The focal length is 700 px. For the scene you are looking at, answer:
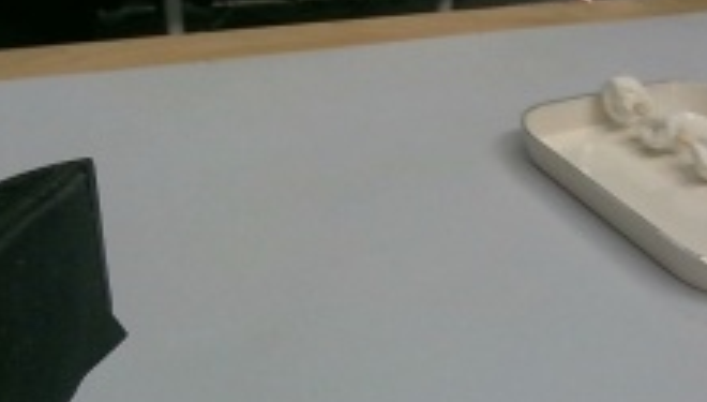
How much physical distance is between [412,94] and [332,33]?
0.506ft

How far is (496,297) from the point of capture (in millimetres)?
273

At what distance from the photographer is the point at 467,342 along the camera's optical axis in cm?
25.3

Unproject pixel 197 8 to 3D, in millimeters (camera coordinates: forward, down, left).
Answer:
(2084, -580, 465)

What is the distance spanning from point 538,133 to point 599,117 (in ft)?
0.153

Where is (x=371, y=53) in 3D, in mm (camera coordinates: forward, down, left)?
(469, -101, -13)

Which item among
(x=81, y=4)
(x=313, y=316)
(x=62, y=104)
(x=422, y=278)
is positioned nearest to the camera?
(x=313, y=316)

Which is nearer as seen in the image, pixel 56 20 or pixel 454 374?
pixel 454 374

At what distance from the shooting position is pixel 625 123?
389 millimetres

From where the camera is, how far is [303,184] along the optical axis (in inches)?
13.07

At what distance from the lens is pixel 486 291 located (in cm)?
27.7

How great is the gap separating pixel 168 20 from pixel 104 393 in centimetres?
163.0

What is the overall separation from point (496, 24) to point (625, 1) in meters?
0.156

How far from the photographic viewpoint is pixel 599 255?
11.72 inches

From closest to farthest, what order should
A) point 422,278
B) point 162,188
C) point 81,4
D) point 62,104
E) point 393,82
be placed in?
point 422,278
point 162,188
point 62,104
point 393,82
point 81,4

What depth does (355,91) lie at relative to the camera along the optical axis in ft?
1.371

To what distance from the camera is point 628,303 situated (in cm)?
27.3

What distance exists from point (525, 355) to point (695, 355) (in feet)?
0.210

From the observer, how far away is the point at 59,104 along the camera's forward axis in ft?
1.268

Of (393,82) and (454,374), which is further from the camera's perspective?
(393,82)

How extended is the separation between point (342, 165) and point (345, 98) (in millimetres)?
74

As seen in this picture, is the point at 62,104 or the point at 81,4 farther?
the point at 81,4

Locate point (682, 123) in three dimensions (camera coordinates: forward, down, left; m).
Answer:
(0.362, -0.041, -0.176)
